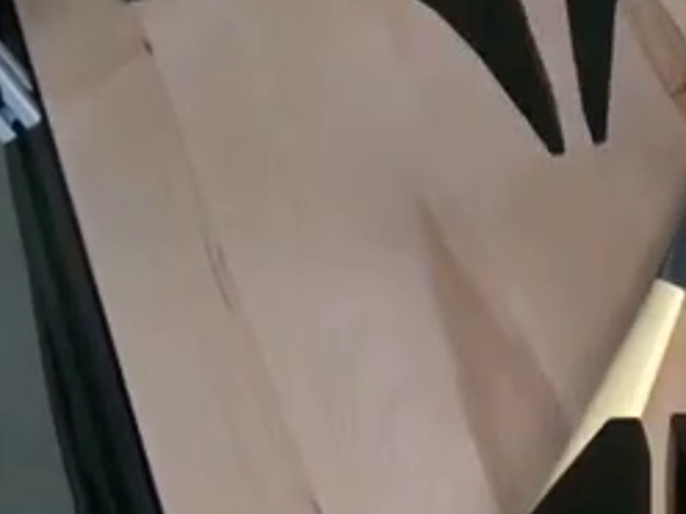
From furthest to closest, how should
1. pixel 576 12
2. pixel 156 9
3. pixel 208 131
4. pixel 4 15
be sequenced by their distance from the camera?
1. pixel 4 15
2. pixel 156 9
3. pixel 208 131
4. pixel 576 12

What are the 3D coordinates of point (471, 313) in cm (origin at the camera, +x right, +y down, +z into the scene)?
(4.1, 1.8, 28.5)

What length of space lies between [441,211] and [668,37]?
9.6 centimetres

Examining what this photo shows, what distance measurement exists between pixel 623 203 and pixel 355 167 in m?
0.099

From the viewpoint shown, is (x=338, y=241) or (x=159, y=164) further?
(x=159, y=164)

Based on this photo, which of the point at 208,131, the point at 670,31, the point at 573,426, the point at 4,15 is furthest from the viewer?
the point at 4,15

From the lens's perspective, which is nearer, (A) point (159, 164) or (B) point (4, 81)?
(A) point (159, 164)

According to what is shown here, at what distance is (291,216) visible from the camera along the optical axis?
0.334 m

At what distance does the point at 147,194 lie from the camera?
37.0 centimetres

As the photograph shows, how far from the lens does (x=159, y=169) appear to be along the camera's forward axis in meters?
0.372

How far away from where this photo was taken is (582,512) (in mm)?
73

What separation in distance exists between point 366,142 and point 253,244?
0.179 ft

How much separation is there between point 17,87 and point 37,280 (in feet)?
0.278

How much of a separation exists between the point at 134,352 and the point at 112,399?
18 millimetres

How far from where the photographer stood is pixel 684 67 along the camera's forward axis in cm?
28.0

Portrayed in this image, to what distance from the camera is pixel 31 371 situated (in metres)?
0.367

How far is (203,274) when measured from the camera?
1.127ft

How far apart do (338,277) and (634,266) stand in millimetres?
102

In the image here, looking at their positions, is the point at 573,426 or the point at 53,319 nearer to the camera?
the point at 573,426

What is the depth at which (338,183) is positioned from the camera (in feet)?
1.079

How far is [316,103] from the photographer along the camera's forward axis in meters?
0.347

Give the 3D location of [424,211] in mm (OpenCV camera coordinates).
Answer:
(28, -15, 307)

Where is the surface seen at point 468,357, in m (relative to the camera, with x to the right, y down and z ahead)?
(0.040, 0.032, 0.281)
